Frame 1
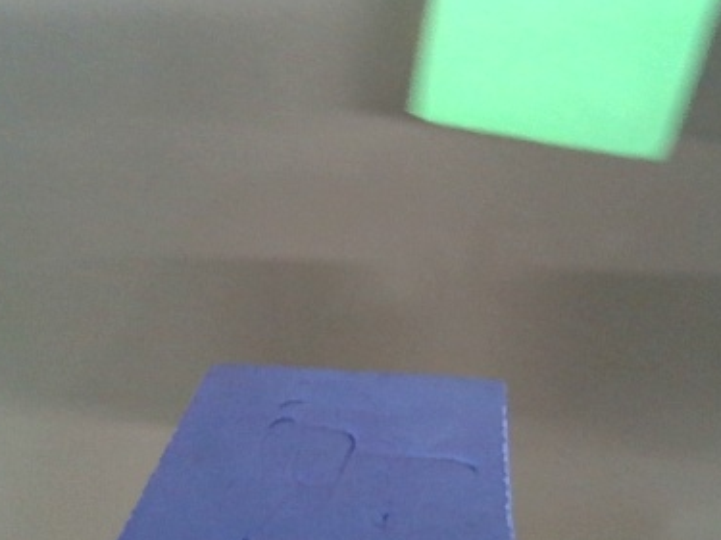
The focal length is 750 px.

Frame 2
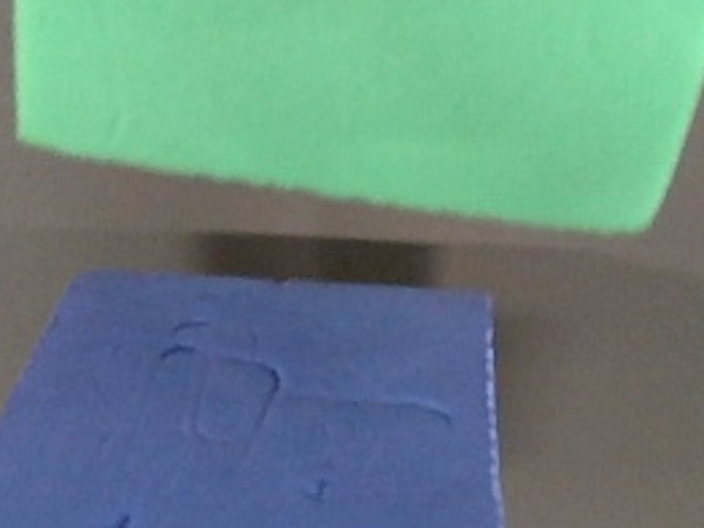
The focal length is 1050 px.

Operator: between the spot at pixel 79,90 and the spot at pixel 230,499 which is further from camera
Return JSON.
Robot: {"value": "spot at pixel 230,499"}
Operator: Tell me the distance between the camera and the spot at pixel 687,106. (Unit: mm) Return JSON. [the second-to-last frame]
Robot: {"value_mm": 225}
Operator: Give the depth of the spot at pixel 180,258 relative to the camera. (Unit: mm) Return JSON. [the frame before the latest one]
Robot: {"value_mm": 268}
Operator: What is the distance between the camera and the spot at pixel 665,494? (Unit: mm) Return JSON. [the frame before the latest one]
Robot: {"value_mm": 295}
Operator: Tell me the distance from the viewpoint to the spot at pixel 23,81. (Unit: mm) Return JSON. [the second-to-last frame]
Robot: {"value_mm": 244}
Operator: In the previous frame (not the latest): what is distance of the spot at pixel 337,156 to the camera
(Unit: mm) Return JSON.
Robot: {"value_mm": 244}
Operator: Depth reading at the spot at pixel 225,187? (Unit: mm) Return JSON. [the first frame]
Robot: {"value_mm": 253}
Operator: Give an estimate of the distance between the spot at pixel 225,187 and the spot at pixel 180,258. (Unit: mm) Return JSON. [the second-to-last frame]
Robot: {"value_mm": 34}
